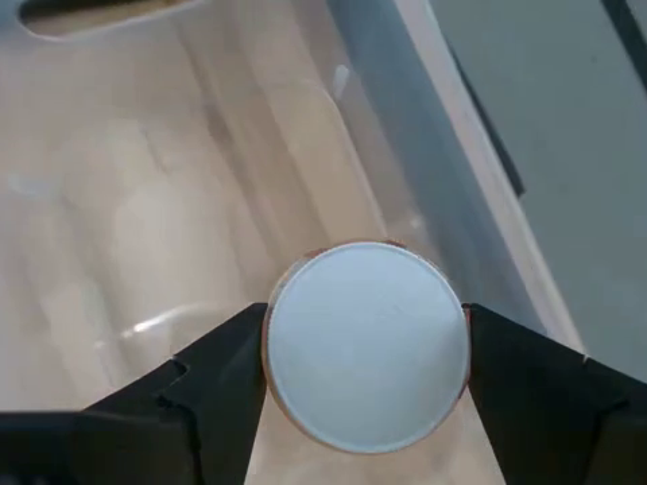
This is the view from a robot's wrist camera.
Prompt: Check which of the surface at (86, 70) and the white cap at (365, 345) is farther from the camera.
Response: I think the surface at (86, 70).

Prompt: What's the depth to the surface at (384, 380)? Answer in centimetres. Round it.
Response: Approximately 10 centimetres.

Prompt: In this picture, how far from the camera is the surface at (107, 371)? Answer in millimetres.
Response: The camera is 167 millimetres from the surface at (107, 371).

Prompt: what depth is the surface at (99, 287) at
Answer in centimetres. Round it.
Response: Roughly 17 centimetres.

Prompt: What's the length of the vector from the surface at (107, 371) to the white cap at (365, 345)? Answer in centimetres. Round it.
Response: approx 12 centimetres

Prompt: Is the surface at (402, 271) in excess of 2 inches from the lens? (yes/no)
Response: yes

